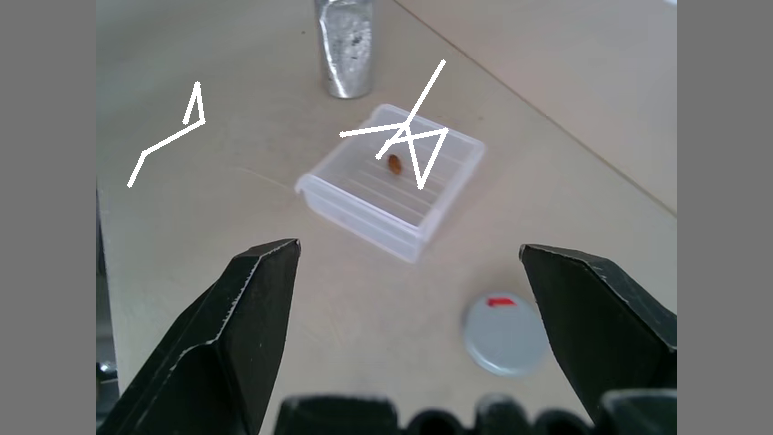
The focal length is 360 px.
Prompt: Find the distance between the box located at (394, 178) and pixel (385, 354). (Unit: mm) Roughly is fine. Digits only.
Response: 147

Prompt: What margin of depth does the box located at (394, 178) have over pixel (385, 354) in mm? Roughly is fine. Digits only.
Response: 91

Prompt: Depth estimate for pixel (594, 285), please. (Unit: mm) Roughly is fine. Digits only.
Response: 72

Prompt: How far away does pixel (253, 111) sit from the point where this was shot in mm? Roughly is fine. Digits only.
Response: 348

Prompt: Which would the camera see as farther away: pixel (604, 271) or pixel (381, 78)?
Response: pixel (381, 78)

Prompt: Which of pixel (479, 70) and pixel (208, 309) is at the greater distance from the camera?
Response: pixel (479, 70)

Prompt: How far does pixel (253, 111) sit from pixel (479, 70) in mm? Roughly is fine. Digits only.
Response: 253

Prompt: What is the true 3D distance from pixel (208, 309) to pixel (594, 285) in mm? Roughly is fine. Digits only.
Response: 74

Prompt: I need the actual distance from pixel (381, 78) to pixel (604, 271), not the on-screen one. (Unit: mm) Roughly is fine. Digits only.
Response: 362

